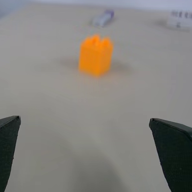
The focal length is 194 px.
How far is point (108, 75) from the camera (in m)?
0.246
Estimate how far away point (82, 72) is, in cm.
25.2
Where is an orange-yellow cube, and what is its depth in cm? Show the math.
Location: (96, 54)
Edge pixels: (79, 53), (111, 58)
Span in the image = sqrt((111 - 79)^2 + (58 - 53)^2) = 32 px
Physical span: about 4.1 cm
Distance from the camera = focal length * physical span / span in the image = 194 * 4.1 / 32 = 24.9 cm
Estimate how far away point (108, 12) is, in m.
0.519
